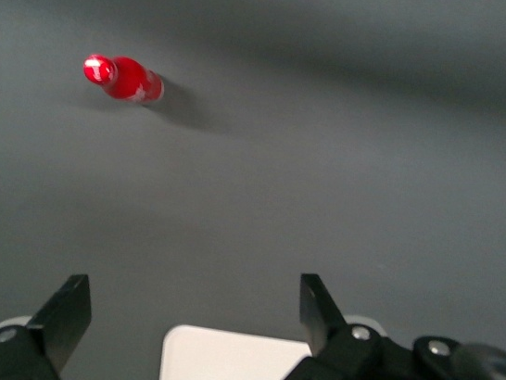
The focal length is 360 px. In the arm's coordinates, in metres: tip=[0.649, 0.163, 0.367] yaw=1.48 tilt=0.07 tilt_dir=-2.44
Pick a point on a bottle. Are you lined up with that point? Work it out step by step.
Bottle: pixel (123, 79)
Going straight down, the gripper lands at: (221, 174)
Gap right in the picture ≈ -0.100 m
Gap up in the picture ≈ 0.122 m
Picture right, in the arm's axes = (cos(yaw), sin(yaw)) = (cos(1.48), sin(1.48)) = (0.091, 0.996)
Picture up, in the arm's axes = (-sin(yaw), cos(yaw)) = (-0.996, 0.091)
Move = gap right * picture right + gap up * picture up = -0.100 * (0.091, 0.996) + 0.122 * (-0.996, 0.091) = (-0.131, -0.088) m
Target = tip + move = (0.649, 0.163) + (-0.131, -0.088) = (0.518, 0.075) m
Distance to move = sqrt((-0.131)^2 + (-0.088)^2) = 0.158 m
Lined up (within 0.02 m)? 0.158 >= 0.02, so no
